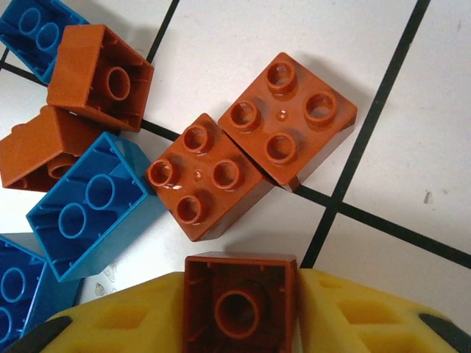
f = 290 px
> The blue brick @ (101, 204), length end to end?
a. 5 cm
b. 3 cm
a
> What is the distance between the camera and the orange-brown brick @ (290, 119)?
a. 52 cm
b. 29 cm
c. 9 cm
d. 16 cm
c
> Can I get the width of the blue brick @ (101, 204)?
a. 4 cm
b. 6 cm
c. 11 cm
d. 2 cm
a
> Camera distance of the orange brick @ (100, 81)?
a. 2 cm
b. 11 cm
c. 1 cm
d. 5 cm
b
